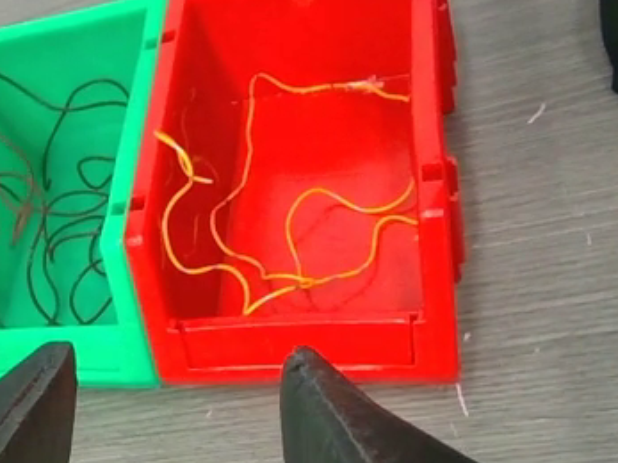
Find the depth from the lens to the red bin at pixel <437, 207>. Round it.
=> It's about 27 centimetres away.
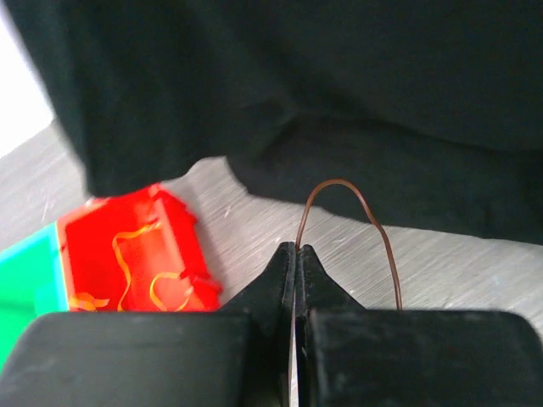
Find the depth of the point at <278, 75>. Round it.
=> It's about 21 centimetres away.
